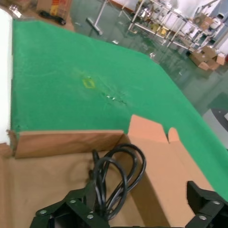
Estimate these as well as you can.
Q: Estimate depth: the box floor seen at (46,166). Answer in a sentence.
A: The box floor seen at (46,166) has a depth from the camera of 29.1 centimeters.
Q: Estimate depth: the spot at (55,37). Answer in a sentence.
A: The spot at (55,37) has a depth from the camera of 59.9 centimeters.
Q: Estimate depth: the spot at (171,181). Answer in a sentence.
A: The spot at (171,181) has a depth from the camera of 34.9 centimeters.
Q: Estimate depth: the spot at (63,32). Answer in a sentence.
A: The spot at (63,32) has a depth from the camera of 63.8 centimeters.
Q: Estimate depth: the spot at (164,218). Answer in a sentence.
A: The spot at (164,218) has a depth from the camera of 26.3 centimeters.
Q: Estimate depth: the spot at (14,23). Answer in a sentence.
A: The spot at (14,23) has a depth from the camera of 54.9 centimeters.
